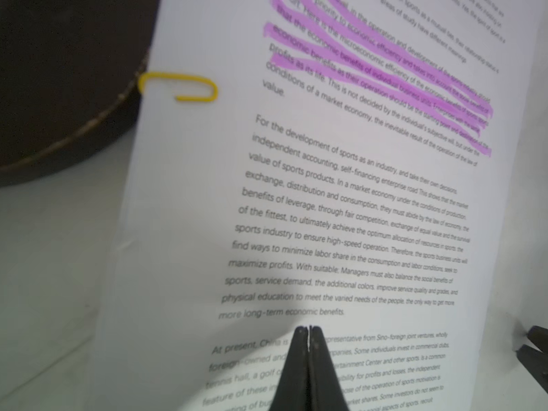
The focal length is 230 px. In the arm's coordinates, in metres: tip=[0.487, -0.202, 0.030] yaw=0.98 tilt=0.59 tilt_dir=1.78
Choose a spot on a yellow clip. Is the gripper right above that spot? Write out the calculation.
Yellow clip: pixel (183, 97)
Spot straight below the gripper: (298, 329)
Gap right in the picture: about -0.042 m
Gap up in the picture: about 0.085 m
Picture right, in the arm's axes = (cos(yaw), sin(yaw)) = (cos(0.98), sin(0.98)) = (0.557, 0.830)
Picture up, in the arm's axes = (-sin(yaw), cos(yaw)) = (-0.830, 0.557)
Move = gap right * picture right + gap up * picture up = -0.042 * (0.557, 0.830) + 0.085 * (-0.830, 0.557) = (-0.094, 0.012) m
New position = tip + move = (0.487, -0.202) + (-0.094, 0.012) = (0.393, -0.190) m
Distance to move = sqrt((-0.094)^2 + 0.012^2) = 0.095 m
Lined up (within 0.02 m)? 0.095 >= 0.02, so no
